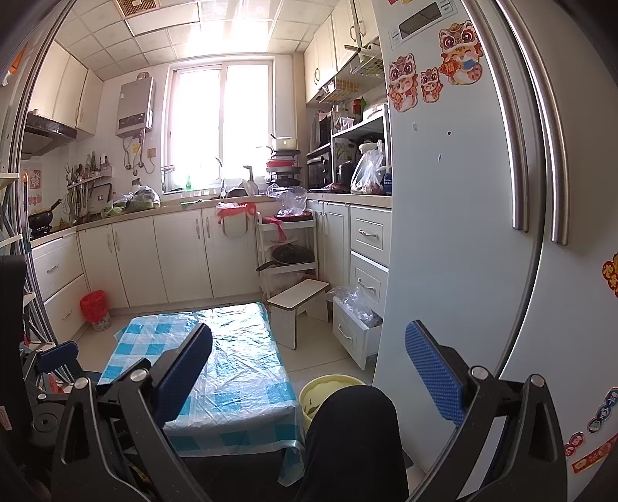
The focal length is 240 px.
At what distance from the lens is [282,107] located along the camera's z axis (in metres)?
1.91

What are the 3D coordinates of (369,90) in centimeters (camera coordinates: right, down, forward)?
(46.6, -129.2, 144.8)

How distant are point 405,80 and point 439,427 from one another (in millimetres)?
847

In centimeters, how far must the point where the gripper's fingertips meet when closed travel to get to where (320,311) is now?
139.7

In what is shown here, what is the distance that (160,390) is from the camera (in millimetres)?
62

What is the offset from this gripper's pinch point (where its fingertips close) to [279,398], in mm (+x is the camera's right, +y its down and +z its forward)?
(-59, 239, 280)

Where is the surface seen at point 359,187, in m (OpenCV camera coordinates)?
(0.213, -0.298, 0.954)

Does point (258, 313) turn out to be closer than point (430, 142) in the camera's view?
No

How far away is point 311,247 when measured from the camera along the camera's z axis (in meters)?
1.67

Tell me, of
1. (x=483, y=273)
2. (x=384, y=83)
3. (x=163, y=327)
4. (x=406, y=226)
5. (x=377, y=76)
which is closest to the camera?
(x=483, y=273)

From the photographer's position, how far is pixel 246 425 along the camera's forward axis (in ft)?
1.15

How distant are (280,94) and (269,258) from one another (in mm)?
1597

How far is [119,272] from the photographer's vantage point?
54.15 inches

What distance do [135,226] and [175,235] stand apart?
1.071 feet

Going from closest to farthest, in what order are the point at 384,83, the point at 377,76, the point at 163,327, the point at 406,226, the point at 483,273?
the point at 483,273 < the point at 406,226 < the point at 163,327 < the point at 377,76 < the point at 384,83

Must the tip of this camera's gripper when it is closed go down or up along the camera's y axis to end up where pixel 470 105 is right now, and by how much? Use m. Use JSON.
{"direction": "up", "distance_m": 0.300}

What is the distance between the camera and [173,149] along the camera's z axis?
182.2cm

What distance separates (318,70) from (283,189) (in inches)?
45.72

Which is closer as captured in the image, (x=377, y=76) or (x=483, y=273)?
(x=483, y=273)

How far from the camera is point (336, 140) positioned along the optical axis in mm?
1529

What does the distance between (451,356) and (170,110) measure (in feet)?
8.58

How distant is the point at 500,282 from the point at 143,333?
3.049 ft

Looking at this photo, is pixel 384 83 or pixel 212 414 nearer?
pixel 212 414

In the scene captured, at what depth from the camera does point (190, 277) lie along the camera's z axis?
1582mm

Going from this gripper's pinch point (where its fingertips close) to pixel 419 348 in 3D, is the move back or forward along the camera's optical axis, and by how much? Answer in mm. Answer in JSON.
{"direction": "back", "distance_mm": 32}

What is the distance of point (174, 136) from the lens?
179.4cm

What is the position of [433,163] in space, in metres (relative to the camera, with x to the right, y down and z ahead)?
(0.250, -0.191, 0.403)
